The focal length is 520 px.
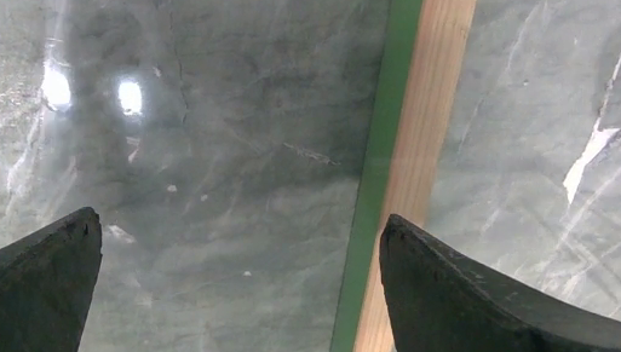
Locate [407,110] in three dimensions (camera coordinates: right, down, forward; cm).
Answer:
(2.9, -2.0, 16.3)

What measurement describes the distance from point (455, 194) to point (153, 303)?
11.6cm

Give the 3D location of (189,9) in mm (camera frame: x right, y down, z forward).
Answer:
(-33, -46, 140)

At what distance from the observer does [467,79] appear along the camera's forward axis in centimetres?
17.2

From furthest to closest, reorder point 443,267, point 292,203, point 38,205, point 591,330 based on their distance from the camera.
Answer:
point 292,203 > point 38,205 > point 443,267 > point 591,330

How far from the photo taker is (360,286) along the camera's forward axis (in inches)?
7.41

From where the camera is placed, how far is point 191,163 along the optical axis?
16.2 cm

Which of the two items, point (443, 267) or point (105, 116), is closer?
point (443, 267)

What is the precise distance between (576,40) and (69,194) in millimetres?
170

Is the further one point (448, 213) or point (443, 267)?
point (448, 213)

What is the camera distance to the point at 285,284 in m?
0.195

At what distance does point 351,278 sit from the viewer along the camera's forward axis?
0.194 meters

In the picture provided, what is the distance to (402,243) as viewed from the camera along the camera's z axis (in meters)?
0.128

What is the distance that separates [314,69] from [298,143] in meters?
0.025

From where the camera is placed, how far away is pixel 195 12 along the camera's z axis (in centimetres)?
14.0

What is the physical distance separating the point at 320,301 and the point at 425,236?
0.288 feet

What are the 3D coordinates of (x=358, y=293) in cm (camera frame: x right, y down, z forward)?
(1.7, 4.2, 18.9)

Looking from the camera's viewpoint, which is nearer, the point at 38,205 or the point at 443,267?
the point at 443,267

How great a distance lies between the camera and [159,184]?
163 mm

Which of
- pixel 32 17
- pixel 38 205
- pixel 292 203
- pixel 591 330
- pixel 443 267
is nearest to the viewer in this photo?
pixel 591 330

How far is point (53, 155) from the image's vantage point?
149 mm

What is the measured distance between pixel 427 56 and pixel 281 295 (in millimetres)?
101

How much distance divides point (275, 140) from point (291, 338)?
0.286 ft
